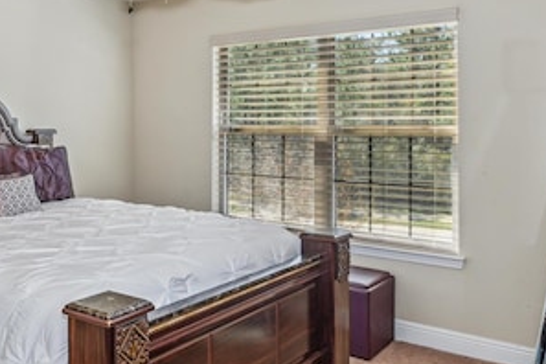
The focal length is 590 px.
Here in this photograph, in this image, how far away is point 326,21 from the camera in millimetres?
4322

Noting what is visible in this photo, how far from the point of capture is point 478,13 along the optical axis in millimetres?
3847

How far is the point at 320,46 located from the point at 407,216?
4.41 ft

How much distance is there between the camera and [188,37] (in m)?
4.98

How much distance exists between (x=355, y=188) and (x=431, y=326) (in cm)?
101

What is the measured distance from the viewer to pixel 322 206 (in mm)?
4545

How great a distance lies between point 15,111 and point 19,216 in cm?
131

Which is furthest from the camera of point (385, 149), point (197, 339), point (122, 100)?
point (122, 100)

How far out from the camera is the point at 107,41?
16.6 feet

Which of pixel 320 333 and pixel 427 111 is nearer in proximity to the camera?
pixel 320 333

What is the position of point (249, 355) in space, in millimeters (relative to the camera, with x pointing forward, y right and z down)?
(2522, -111, 702)

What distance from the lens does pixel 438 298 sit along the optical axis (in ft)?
13.6

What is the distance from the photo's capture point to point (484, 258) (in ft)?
13.1

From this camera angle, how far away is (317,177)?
4.53 m

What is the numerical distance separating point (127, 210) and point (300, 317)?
1.33 metres

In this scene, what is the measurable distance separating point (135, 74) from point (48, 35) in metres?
0.99

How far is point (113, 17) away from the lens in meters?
5.10

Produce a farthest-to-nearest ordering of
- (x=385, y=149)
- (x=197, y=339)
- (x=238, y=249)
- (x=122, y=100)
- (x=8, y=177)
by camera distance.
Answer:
(x=122, y=100) > (x=385, y=149) > (x=8, y=177) > (x=238, y=249) > (x=197, y=339)

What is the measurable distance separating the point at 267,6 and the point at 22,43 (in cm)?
194

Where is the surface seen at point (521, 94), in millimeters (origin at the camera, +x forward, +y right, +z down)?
(3776, 1470, -542)

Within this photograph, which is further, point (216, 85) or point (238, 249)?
point (216, 85)

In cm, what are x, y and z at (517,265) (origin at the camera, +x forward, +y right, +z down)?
(390, 144, 48)
